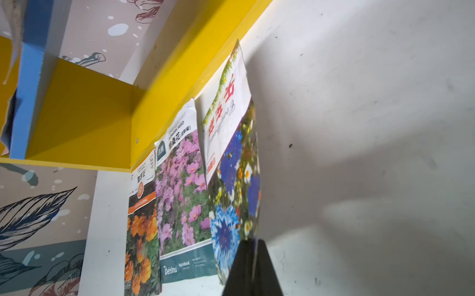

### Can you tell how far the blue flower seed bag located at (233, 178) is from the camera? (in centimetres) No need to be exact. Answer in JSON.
{"result_cm": 13}

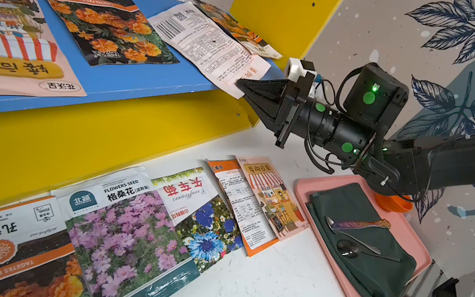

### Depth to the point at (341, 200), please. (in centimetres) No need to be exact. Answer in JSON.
{"result_cm": 60}

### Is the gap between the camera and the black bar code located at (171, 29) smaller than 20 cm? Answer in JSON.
{"result": false}

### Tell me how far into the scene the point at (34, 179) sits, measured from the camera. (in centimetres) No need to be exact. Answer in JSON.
{"result_cm": 34}

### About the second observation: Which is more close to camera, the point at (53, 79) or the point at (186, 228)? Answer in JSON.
{"result": "point at (53, 79)"}

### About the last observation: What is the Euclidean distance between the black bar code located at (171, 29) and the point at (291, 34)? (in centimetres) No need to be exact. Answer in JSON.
{"result_cm": 23}

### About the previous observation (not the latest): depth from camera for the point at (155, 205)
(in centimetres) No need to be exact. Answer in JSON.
{"result_cm": 27}

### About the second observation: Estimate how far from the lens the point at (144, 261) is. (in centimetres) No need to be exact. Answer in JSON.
{"result_cm": 33}

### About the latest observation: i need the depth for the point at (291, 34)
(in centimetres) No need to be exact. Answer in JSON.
{"result_cm": 51}

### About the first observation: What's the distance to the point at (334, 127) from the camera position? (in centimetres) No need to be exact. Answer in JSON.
{"result_cm": 11}

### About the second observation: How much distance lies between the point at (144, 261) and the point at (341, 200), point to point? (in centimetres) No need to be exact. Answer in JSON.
{"result_cm": 45}

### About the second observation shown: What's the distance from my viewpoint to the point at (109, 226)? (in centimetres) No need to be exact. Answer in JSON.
{"result_cm": 34}

